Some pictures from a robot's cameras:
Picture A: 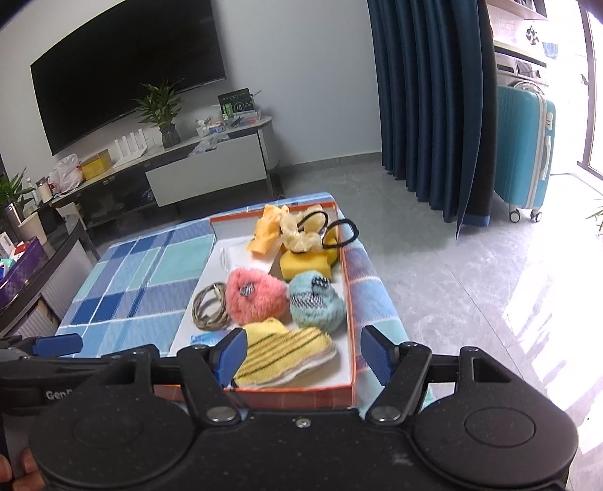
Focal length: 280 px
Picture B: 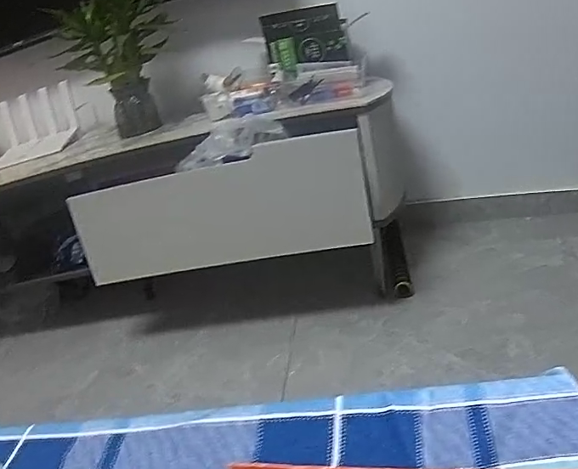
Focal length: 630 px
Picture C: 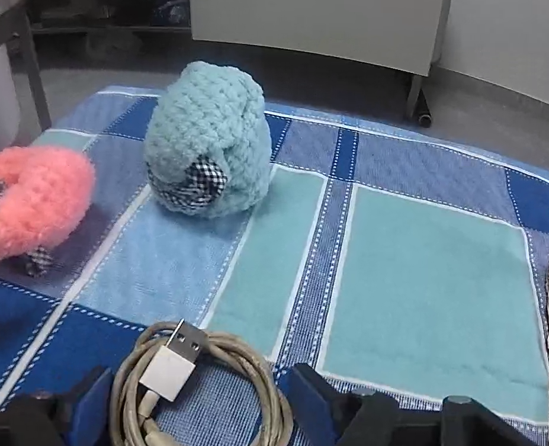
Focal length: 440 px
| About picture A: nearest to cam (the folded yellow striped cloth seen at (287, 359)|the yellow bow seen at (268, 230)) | The folded yellow striped cloth. |
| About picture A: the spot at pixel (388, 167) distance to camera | 163.4 centimetres. |
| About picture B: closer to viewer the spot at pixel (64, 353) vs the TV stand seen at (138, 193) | The TV stand seen at (138, 193). |
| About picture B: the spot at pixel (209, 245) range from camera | 129.3 centimetres. |
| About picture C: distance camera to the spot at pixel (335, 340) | 18.3 centimetres. |
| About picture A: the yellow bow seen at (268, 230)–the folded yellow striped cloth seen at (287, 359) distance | 19.2 centimetres. |
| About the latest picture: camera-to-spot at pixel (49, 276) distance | 19.4 centimetres. |
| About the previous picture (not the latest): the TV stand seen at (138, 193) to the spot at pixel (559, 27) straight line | 110.2 centimetres. |
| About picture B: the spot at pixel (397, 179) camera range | 149.0 centimetres. |
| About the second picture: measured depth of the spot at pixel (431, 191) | 173.5 centimetres. |
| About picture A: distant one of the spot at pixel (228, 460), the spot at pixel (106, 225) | The spot at pixel (106, 225). |
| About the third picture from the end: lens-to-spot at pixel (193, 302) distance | 38.1 centimetres. |
